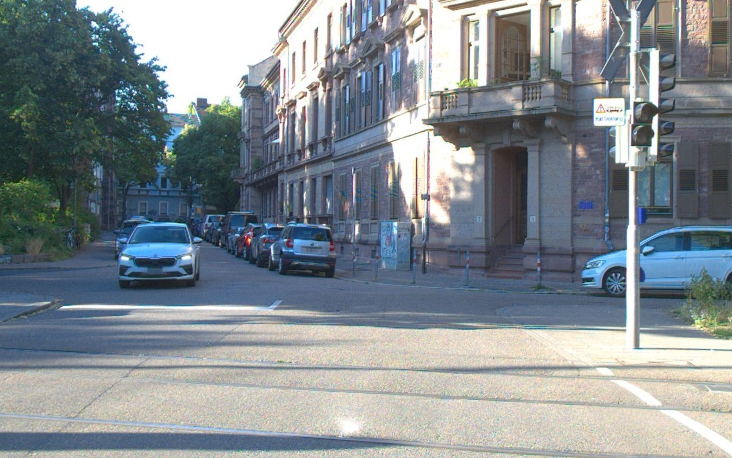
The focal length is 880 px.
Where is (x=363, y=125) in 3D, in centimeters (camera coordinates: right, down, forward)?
(-12, -422, 3761)

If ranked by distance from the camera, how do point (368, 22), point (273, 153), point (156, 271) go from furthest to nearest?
point (273, 153) → point (368, 22) → point (156, 271)

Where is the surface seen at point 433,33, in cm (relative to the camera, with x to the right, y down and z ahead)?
(226, -617, 2898)

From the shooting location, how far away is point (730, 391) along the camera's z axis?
809 centimetres

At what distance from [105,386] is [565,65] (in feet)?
66.2

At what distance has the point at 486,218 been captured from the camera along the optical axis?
27416 mm

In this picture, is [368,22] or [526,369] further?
[368,22]

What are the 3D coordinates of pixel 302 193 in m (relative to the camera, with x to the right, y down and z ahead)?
(-3.73, -1.97, 51.59)

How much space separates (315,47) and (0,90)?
647 inches

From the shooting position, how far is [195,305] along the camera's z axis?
1664 cm

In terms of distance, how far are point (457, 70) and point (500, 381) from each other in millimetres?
20661

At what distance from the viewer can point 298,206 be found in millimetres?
52002

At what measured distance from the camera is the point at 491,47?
90.2ft

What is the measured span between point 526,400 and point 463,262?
799 inches

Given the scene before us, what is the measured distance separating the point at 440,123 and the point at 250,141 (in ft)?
166

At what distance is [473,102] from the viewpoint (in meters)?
26.6

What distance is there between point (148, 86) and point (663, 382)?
126ft

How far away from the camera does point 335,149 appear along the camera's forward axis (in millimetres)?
42756

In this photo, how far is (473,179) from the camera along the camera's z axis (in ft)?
90.9

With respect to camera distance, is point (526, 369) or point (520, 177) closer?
point (526, 369)

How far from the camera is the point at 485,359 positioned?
9.96 metres

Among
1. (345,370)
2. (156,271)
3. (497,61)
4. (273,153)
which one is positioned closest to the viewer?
(345,370)
